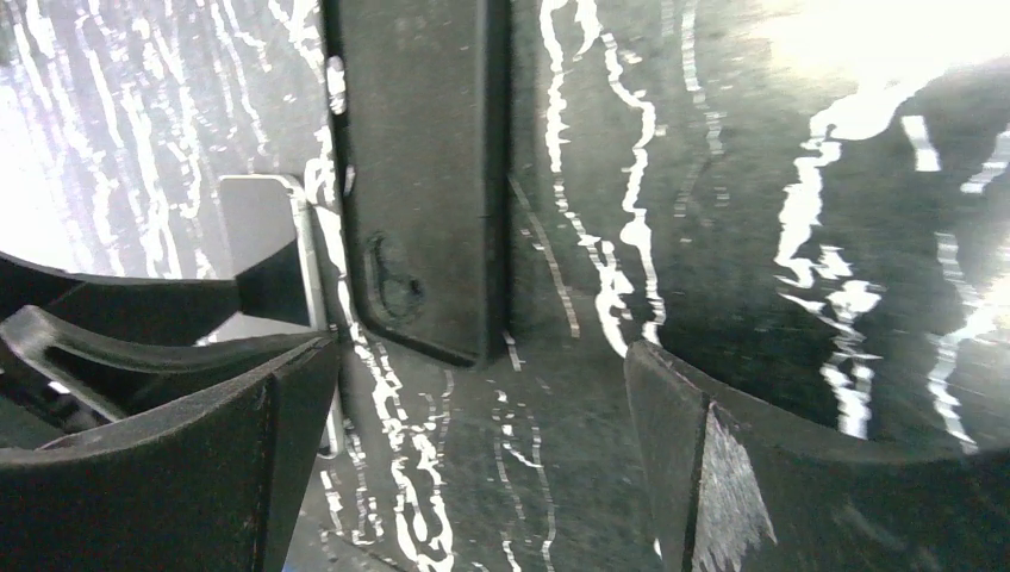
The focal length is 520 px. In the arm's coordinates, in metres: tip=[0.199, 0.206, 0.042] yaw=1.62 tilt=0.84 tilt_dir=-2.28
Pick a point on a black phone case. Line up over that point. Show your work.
Black phone case: pixel (425, 48)
Where the gripper would land: (538, 321)
Error right in the image ~ -0.045 m
Error up in the image ~ 0.085 m
Image right, in the arm's axes = (cos(yaw), sin(yaw)) = (cos(1.62), sin(1.62)) = (-0.049, 0.999)
Image up, in the arm's axes = (-sin(yaw), cos(yaw)) = (-0.999, -0.049)
Move = error right * image right + error up * image up = -0.045 * (-0.049, 0.999) + 0.085 * (-0.999, -0.049) = (-0.083, -0.049) m
Goal = tip + move = (0.199, 0.206) + (-0.083, -0.049) = (0.116, 0.157) m
Distance to move = sqrt((-0.083)**2 + (-0.049)**2) = 0.096 m
Lined up before moving (within 0.02 m)? 0.096 >= 0.02, so no
